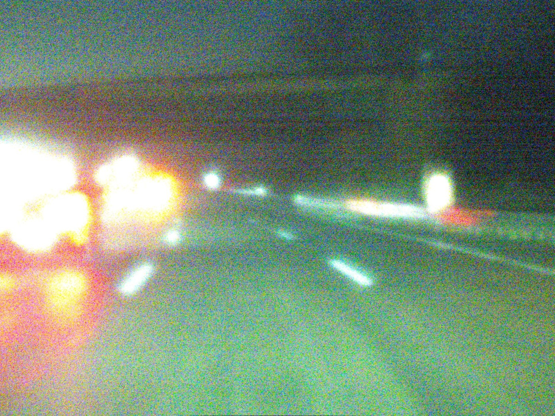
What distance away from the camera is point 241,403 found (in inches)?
335

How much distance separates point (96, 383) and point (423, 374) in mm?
2723

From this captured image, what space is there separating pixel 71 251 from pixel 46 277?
625mm

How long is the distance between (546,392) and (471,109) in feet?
161

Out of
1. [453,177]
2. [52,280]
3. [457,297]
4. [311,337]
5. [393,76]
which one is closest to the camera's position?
[311,337]

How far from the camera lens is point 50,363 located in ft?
34.4

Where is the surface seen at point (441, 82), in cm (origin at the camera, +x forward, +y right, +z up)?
(5803, 800, 609)

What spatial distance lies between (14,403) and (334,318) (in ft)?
21.7

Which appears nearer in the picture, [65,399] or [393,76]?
[65,399]

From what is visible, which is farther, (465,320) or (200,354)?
(465,320)

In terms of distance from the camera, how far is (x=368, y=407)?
8.40 metres

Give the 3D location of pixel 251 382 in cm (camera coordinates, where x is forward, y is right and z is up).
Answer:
(944, -21, -138)

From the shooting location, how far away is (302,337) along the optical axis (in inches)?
483

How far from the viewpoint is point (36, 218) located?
20923mm

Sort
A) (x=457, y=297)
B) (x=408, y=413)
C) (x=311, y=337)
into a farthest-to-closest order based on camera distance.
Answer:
(x=457, y=297)
(x=311, y=337)
(x=408, y=413)

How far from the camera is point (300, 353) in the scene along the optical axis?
36.5 ft

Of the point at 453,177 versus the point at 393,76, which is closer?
the point at 453,177

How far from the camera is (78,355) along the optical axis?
1100cm

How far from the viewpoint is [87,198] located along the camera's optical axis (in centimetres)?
2098

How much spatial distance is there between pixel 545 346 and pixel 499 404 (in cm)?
305

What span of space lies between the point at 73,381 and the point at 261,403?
1879 mm

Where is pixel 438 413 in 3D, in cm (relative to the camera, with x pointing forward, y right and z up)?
(811, 110, -139)

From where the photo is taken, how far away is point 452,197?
42113 millimetres
